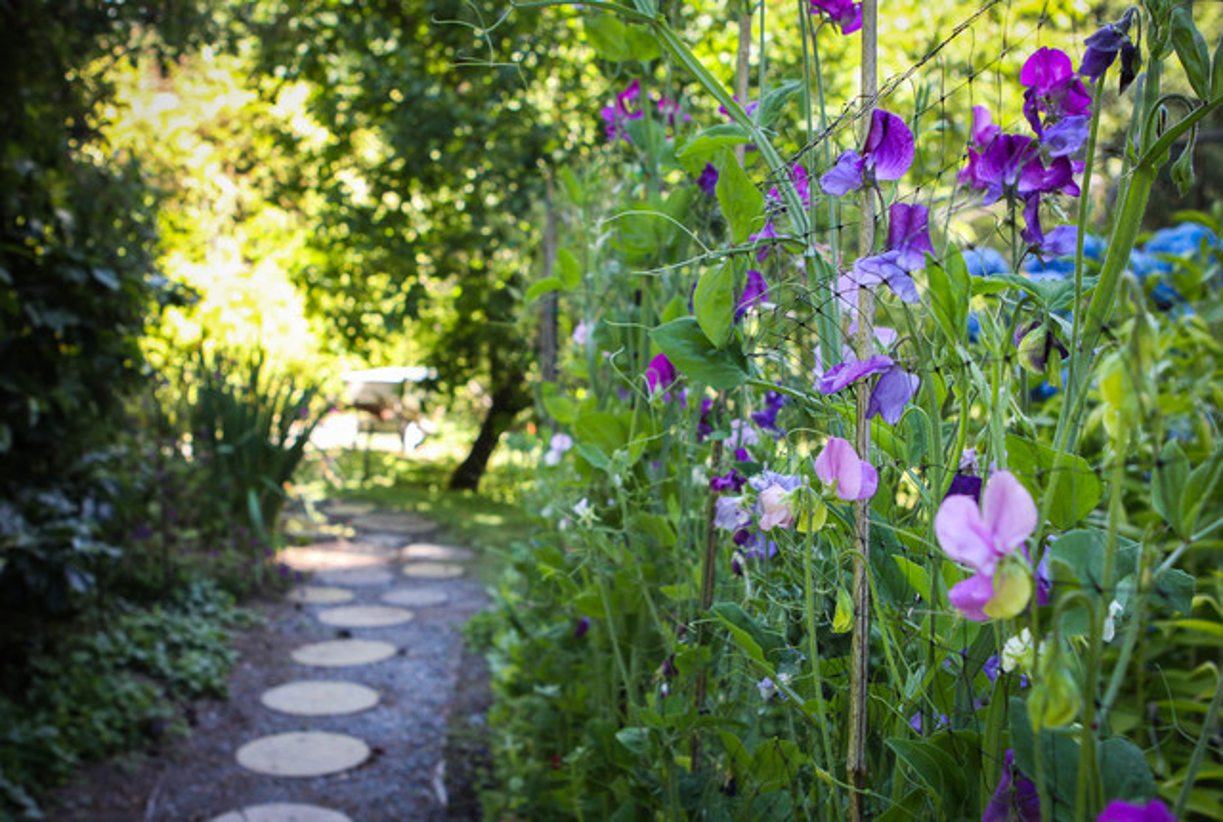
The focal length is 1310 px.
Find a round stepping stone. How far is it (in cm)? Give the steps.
Position in the image: (302, 754)
Endpoints: (237, 756), (367, 752)
Size in the image = sqrt((367 - 237)^2 + (756 - 752)^2) = 130 px
Actual size: about 34.0 cm
Distance from the camera = focal length * actual size / size in the image = 1310 * 34.0 / 130 = 342.6 cm
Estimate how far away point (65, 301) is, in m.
3.323
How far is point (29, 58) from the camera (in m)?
3.243
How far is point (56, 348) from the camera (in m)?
3.297
